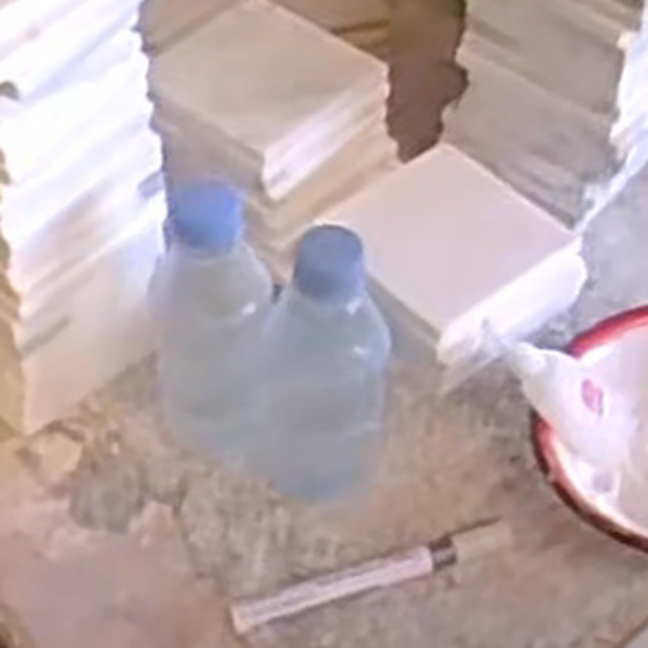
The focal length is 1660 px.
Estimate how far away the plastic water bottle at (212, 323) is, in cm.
82.4
